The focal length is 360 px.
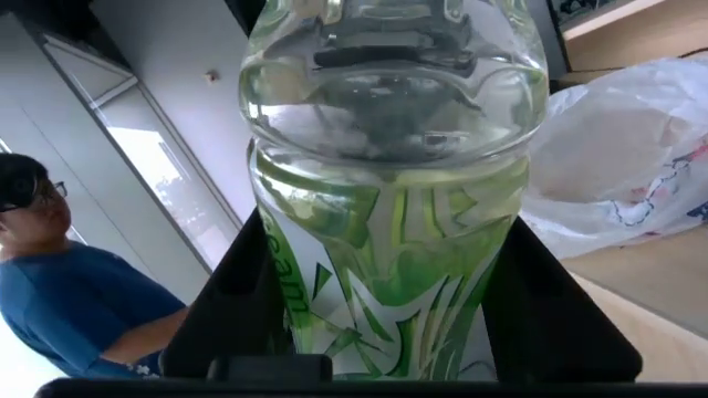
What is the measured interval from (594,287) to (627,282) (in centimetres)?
3.1

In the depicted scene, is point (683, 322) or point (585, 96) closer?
point (683, 322)

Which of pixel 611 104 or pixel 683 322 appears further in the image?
pixel 611 104

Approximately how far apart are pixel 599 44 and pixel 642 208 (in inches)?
26.30

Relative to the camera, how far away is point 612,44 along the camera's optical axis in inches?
31.95

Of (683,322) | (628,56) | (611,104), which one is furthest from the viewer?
(628,56)

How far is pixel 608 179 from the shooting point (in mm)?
493

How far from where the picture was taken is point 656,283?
0.320 meters

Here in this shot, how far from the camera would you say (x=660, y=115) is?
0.504 metres

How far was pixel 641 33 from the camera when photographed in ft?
2.425

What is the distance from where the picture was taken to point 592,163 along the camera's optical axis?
55.5 cm

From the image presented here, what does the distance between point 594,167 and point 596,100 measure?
0.097m

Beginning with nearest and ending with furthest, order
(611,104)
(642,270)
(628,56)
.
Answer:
1. (642,270)
2. (611,104)
3. (628,56)

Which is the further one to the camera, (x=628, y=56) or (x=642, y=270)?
(x=628, y=56)

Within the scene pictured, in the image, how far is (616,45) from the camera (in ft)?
2.632

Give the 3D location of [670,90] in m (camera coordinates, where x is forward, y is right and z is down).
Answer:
(0.475, 0.412, -0.140)

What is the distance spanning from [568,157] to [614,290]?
0.289m

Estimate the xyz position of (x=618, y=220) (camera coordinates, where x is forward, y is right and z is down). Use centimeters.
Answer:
(37.4, 27.2, 2.3)

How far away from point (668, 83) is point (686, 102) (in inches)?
1.24

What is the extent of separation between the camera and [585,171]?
544 millimetres

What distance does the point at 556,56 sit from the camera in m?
0.798

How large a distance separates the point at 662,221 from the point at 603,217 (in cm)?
4.8

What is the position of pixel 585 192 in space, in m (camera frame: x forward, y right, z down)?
(0.497, 0.316, -0.007)
